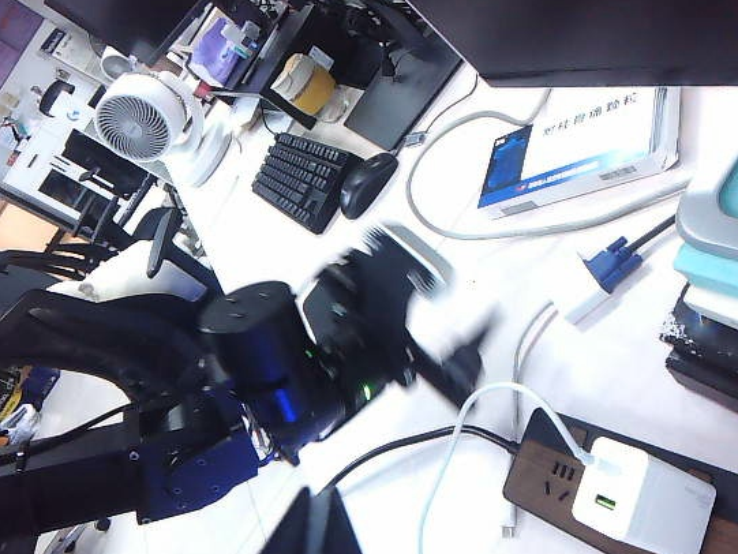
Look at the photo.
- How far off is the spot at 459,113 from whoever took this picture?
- 81.0 centimetres.
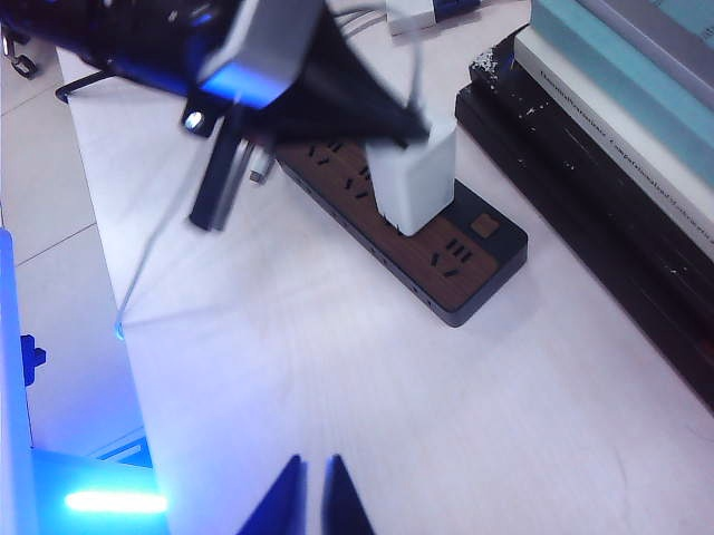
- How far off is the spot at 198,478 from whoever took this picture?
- 33.6 centimetres.
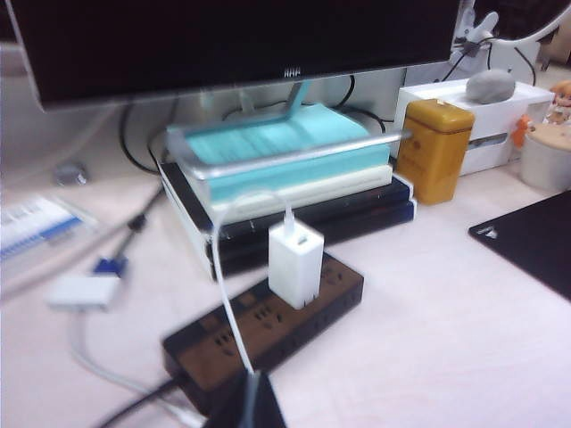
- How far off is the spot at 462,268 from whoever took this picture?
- 48.0 centimetres.
